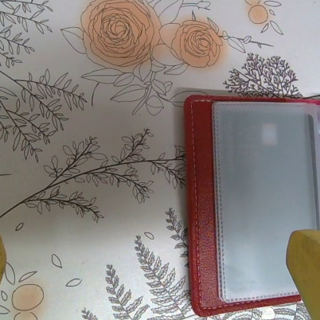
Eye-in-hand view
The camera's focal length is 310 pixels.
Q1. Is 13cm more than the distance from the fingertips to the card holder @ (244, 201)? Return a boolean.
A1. true

